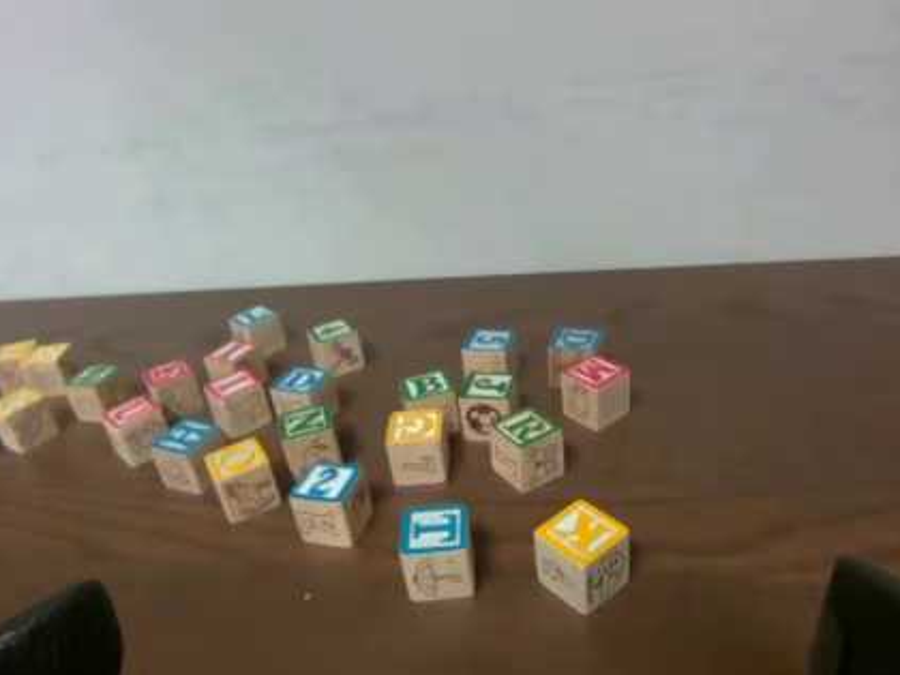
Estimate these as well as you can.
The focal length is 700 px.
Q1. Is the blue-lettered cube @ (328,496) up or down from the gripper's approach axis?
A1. For pointing at the blue-lettered cube @ (328,496), the required vertical shift in the end effector's frame is down.

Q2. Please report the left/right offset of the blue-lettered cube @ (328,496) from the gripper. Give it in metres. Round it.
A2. Probably 0.06 metres left.

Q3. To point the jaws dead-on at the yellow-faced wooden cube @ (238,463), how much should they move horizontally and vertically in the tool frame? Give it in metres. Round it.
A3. Move the gripper 0.12 metres left and 0.12 metres down.

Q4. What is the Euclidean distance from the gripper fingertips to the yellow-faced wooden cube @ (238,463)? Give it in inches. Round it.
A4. About 12 inches.

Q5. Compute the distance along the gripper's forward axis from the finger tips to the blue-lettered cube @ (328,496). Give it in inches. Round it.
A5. 8 inches forward.

